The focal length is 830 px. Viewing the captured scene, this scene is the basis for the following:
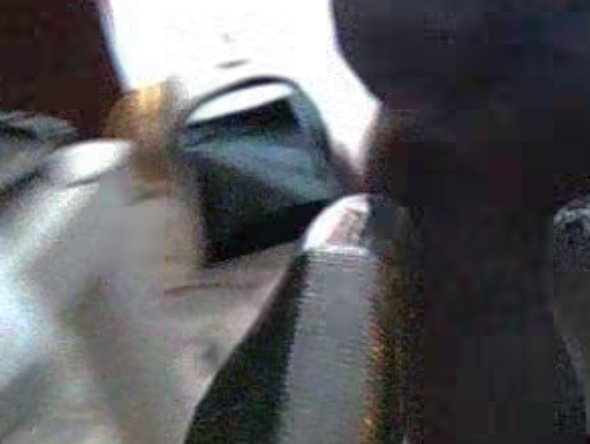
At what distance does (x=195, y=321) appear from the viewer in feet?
3.022

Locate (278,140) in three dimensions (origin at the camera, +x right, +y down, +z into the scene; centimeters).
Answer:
(-1.8, -9.8, 99.8)

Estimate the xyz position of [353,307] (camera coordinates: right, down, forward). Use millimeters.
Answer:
(5, 7, 72)

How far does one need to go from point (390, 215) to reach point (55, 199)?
0.470m

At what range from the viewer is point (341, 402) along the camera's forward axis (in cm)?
6.3

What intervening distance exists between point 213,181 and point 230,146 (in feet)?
0.164

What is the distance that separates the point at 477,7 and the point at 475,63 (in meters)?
0.015

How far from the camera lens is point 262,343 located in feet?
0.229

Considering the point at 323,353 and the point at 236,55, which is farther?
the point at 236,55

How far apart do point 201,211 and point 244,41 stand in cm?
20.0

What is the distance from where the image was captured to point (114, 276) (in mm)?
591

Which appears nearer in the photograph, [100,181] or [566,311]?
[566,311]

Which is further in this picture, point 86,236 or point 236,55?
point 236,55

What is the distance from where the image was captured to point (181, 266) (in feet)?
3.276

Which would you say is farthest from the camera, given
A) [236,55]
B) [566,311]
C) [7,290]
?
[236,55]

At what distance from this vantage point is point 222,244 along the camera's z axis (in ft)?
3.214

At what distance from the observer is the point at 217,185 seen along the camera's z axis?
96.3cm

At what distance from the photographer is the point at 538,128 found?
0.703ft

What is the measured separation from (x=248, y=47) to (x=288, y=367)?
89.8 centimetres

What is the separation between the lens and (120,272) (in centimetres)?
59.6

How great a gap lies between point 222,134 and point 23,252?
0.515 meters

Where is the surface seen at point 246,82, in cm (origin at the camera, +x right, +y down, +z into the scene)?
(-5.1, -15.0, 88.9)

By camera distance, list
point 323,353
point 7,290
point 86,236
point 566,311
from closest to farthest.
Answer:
point 323,353, point 566,311, point 7,290, point 86,236
